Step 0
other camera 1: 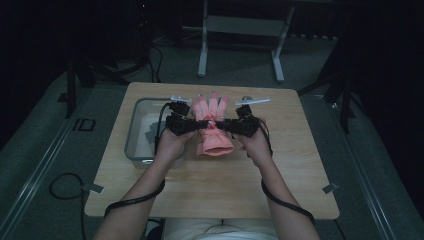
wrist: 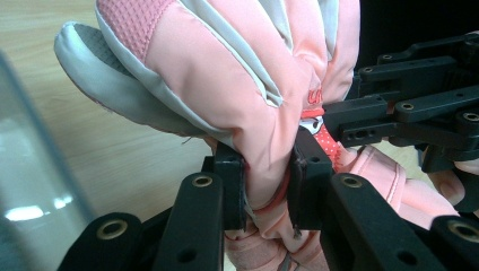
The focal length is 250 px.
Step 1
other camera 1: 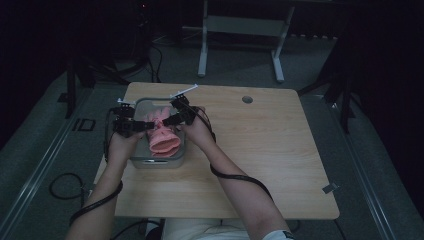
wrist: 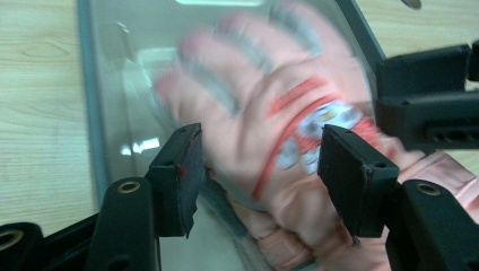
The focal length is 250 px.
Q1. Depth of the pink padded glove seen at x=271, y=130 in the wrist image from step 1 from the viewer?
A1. about 11.0 cm

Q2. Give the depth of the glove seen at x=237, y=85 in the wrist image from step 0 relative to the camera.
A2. about 7.6 cm

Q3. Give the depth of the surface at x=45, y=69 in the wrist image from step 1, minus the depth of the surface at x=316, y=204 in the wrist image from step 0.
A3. 11.6 cm

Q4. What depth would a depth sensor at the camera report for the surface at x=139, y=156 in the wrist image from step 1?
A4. about 18.9 cm

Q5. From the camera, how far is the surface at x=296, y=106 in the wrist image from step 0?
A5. about 8.6 cm

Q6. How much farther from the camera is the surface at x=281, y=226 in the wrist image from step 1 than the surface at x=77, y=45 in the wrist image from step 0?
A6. 4.3 cm

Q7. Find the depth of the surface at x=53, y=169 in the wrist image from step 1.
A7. about 17.0 cm

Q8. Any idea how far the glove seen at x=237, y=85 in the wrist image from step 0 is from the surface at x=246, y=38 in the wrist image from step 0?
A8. about 1.5 cm

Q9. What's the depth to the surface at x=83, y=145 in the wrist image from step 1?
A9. about 18.2 cm

